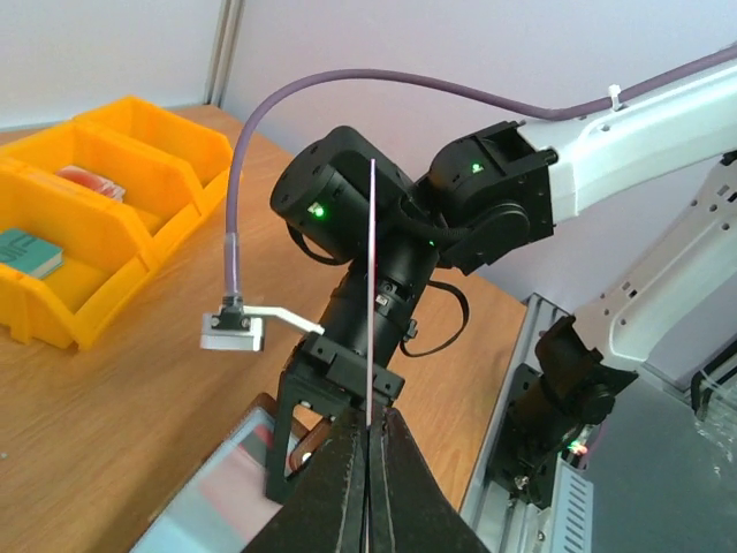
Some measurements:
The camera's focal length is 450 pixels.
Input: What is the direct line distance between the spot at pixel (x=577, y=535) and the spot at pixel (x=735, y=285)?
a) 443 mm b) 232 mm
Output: a
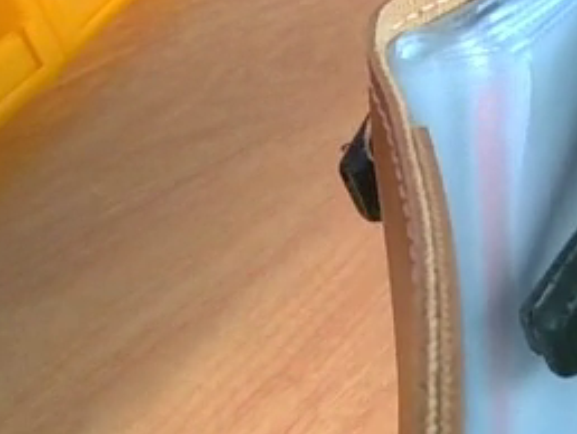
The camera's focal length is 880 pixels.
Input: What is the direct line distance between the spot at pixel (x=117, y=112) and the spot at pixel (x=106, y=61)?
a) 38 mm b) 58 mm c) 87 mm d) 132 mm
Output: a
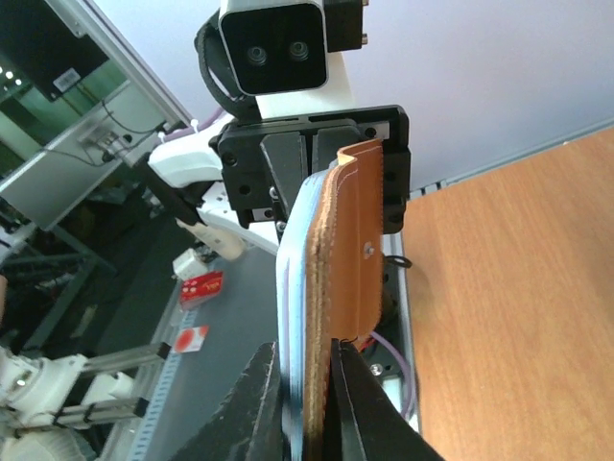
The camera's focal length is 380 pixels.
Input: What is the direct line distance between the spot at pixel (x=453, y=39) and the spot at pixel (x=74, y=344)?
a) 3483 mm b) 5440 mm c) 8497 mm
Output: a
